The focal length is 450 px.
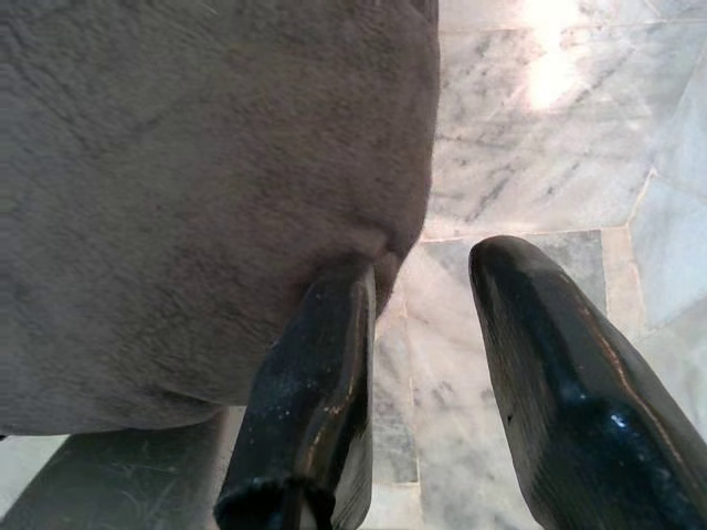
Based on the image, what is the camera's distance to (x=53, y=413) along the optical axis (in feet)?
0.338

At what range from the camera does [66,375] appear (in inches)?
3.78

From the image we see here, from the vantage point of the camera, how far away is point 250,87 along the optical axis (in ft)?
0.266

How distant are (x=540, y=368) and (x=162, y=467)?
0.089 metres

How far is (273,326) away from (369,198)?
34 mm

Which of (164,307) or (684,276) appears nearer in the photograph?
(164,307)

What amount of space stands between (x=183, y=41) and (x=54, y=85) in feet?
0.073

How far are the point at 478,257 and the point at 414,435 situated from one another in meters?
0.612

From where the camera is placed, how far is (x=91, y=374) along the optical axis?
0.095 m

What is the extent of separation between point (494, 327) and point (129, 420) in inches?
3.33

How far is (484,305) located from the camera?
0.093m

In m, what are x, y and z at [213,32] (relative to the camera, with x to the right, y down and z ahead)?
(-0.024, -0.039, 0.077)

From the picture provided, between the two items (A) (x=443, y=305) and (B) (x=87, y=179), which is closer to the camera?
(B) (x=87, y=179)

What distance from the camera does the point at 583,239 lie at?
0.673 m

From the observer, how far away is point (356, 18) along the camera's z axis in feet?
0.269

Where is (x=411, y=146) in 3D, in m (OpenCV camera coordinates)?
(0.012, -0.023, 0.093)

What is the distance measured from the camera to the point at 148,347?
0.304 ft

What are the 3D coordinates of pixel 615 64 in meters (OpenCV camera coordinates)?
(0.407, -0.297, 0.685)

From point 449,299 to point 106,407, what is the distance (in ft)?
1.932

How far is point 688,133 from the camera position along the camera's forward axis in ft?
2.284

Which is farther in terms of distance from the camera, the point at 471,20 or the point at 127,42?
the point at 471,20
